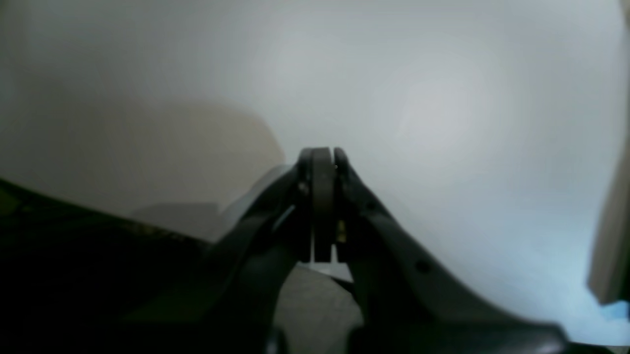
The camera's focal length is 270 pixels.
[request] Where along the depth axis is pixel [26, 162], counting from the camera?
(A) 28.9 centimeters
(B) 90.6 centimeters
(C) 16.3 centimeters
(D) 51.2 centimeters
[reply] C
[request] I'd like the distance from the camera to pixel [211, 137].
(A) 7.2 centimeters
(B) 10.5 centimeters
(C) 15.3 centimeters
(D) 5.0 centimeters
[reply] C
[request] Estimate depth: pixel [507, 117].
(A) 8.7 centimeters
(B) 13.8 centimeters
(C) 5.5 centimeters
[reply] B
